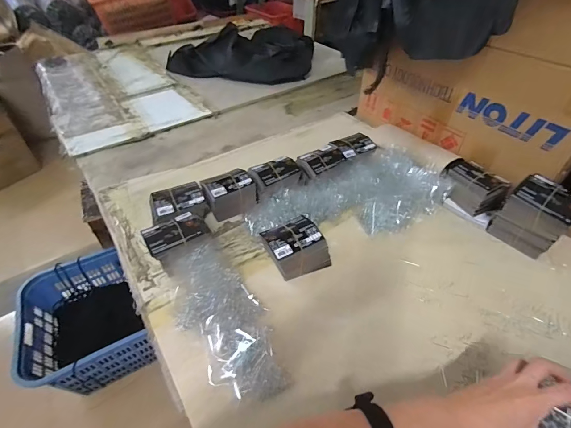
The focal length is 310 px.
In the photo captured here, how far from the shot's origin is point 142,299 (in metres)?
0.539

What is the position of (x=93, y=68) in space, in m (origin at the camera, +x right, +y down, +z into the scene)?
(-0.790, -0.598, 1.273)

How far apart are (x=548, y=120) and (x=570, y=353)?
43.1 centimetres

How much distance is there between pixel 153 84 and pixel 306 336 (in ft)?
3.630

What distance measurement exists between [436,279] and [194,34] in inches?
62.38

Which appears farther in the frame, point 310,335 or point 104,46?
point 104,46

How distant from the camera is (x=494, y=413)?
328mm

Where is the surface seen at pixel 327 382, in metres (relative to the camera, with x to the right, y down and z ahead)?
(0.061, 0.244, 0.449)

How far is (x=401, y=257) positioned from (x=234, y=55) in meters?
0.970

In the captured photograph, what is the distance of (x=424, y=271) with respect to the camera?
59.6cm

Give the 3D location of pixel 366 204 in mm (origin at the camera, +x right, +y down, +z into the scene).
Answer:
(181, -20, 687)

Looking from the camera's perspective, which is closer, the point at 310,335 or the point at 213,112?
the point at 310,335

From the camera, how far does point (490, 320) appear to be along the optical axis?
0.529 m

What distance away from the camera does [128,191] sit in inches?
29.47

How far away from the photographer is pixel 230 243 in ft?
2.090

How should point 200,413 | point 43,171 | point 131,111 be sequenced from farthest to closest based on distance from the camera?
point 43,171, point 131,111, point 200,413

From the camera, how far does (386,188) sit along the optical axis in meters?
0.700

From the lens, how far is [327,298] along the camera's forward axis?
22.81 inches

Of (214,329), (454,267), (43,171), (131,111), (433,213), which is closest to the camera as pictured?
(214,329)

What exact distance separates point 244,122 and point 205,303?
2.144 feet

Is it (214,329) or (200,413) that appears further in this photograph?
(214,329)

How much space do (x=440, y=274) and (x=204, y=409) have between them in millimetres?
463

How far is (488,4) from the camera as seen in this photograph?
0.535 m
